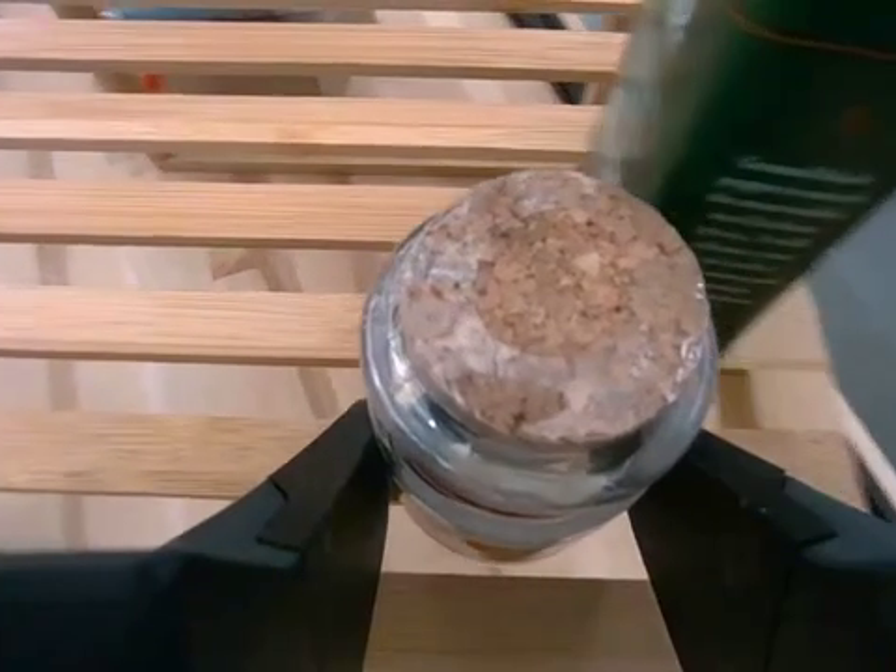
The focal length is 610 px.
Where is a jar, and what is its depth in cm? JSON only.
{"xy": [540, 346], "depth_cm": 6.8}
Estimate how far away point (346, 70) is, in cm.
14.8
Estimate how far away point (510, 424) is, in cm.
6.5
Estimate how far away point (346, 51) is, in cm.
14.8
